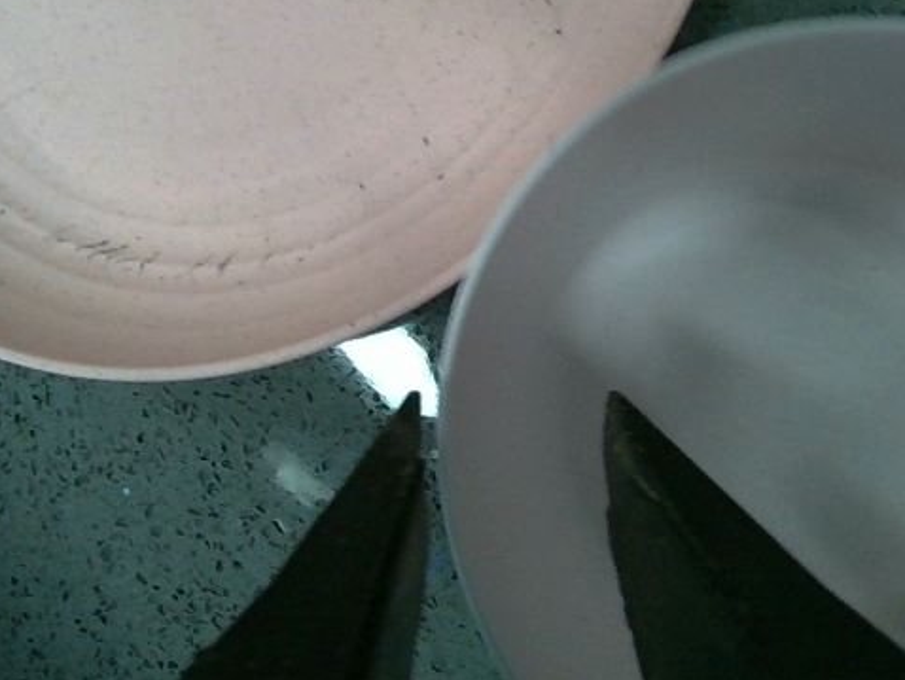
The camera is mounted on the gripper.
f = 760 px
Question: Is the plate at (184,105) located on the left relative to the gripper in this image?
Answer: yes

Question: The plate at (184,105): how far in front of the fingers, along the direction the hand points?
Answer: around 3 inches

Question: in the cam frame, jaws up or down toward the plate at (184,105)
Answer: up

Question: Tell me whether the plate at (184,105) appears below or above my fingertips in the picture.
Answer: above

